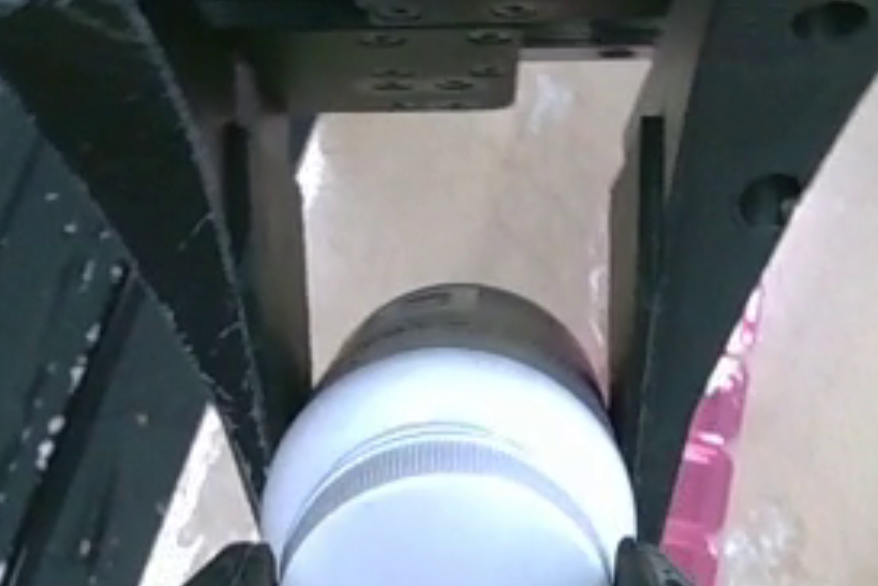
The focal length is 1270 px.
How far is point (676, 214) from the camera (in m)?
0.15
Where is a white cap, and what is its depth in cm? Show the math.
Location: (445, 497)
Endpoints: (281, 563), (612, 563)
Span in pixels = 612 - 281 = 331 px
True span: about 3.7 cm
Depth = focal length * true span / span in pixels = 1270 * 3.7 / 331 = 14.2 cm
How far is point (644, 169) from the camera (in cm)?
17.0
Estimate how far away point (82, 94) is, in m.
0.14
